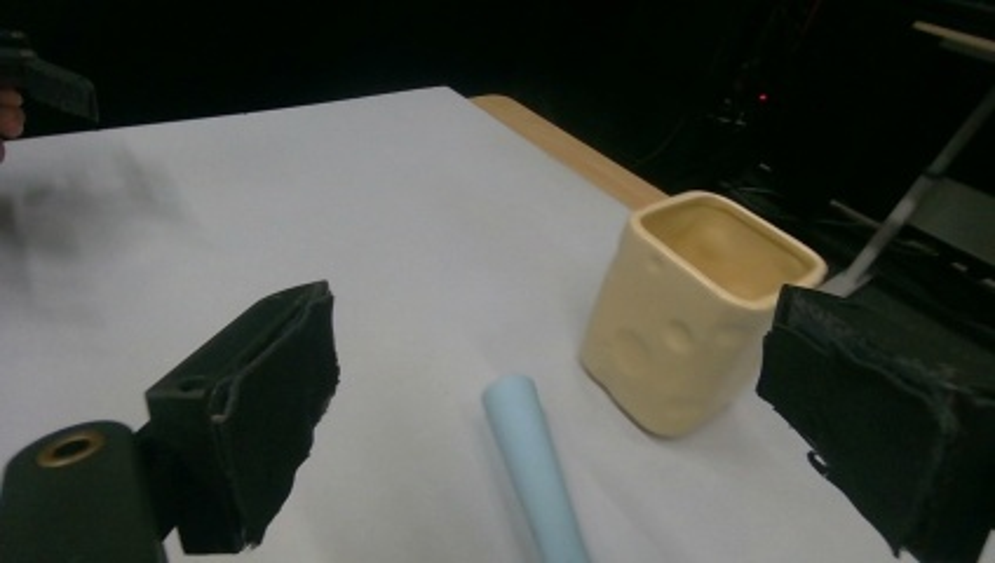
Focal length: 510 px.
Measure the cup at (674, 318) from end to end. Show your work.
Physical size ~ 13.1 cm
Edges: (615, 400), (752, 212)
Size in pixels = sqrt((752 - 615)**2 + (400 - 212)**2) = 233 px
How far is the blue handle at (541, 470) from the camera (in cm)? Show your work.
Physical size ~ 2.6 cm
Edges: (510, 482), (559, 465)
Size in pixels = sqrt((559 - 510)**2 + (482 - 465)**2) = 52 px
Depth = focal length * physical size / size in pixels = 510 * 2.6 / 52 = 25.5 cm
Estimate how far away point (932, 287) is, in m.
1.620
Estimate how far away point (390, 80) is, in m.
0.731
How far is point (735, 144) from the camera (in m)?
1.912
